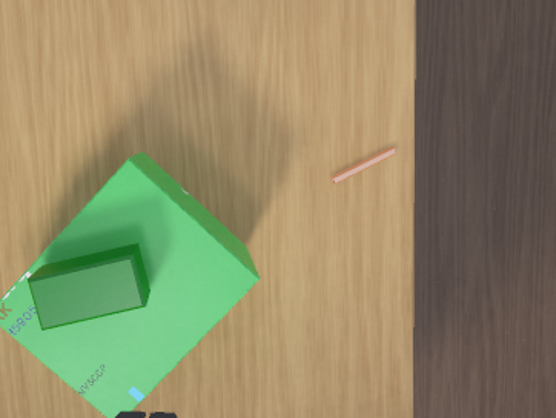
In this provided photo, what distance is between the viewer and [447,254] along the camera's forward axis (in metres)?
1.043

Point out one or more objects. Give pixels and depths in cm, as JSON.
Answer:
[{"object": "box", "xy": [175, 280], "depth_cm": 27.0}, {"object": "block", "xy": [89, 286], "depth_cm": 23.6}]

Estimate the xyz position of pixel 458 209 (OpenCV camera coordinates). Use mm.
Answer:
(311, 1, 1034)

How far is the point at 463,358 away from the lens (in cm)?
107.8

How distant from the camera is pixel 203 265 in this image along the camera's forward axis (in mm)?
271

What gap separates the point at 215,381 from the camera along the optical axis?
36.1 centimetres

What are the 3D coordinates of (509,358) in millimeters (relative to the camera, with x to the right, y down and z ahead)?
(414, 273, 1091)

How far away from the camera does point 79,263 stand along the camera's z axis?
0.798 ft

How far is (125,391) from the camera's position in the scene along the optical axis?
274mm

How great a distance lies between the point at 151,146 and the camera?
33.2cm

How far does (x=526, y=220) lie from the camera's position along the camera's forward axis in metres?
1.055

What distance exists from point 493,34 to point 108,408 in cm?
93.7
